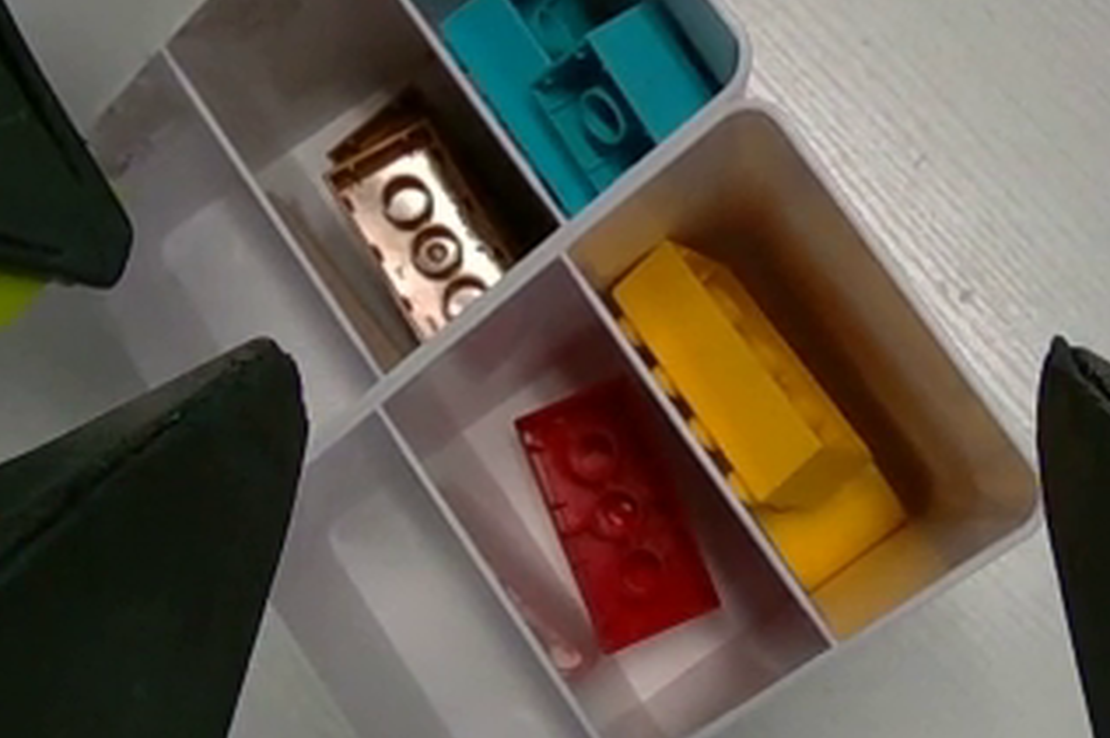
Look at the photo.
Query: After trading the spots of the orange brick located at (428, 218) and the yellow brick located at (744, 375), which way would the orange brick located at (428, 218) have moved in the picture, right or left?
Result: right
Query: Which direction, left or right, in the image should the orange brick located at (428, 218) be carried to place it onto the red brick located at (618, 505)?
Result: right
Query: Want the yellow brick located at (744, 375) farther from the image centre? Push it from which side, right or left?
Result: left
